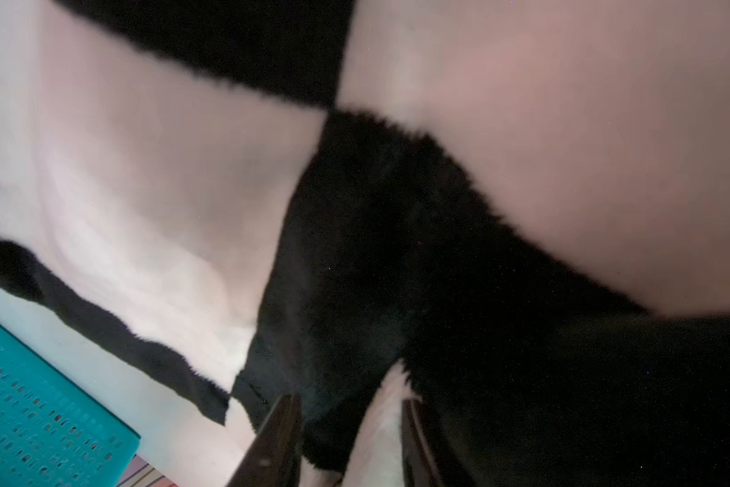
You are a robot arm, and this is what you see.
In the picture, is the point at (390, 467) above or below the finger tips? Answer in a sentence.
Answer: The point at (390, 467) appears below the finger tips in the picture.
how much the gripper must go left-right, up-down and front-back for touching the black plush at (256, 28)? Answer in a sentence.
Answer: The black plush at (256, 28) is 23 mm to the left, 97 mm up and 13 mm forward.
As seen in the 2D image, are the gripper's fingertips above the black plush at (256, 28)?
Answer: No.
